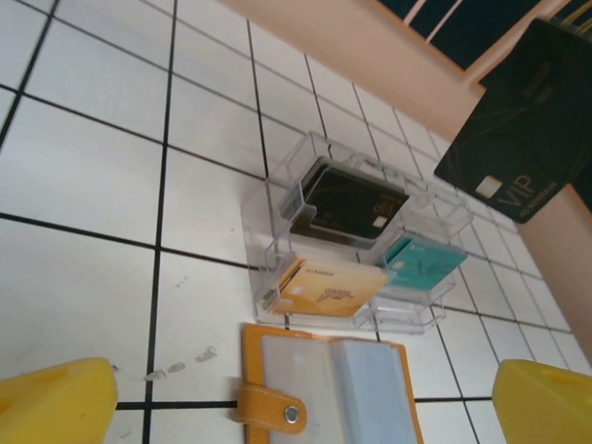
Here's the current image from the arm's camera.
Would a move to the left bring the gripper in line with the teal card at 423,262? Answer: no
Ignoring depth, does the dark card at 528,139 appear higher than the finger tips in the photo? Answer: Yes.
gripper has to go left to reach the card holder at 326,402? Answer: no
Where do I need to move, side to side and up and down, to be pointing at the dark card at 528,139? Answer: Aiming the tool tip at the dark card at 528,139 without moving forward requires 9.9 centimeters to the right and 3.6 centimeters up.
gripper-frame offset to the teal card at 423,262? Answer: The hand-frame displacement from the fingertips to the teal card at 423,262 is 10.6 centimeters to the right, 9.9 centimeters down and 22.5 centimeters forward.
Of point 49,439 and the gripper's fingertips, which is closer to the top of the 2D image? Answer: The gripper's fingertips are closer to the top edge than point 49,439.
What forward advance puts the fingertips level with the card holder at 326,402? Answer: The approach depth from the fingertips to the card holder at 326,402 is about 11.5 centimeters.
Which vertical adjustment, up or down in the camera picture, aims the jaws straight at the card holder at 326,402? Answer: In image space, the end effector points at the card holder at 326,402 after moving down.
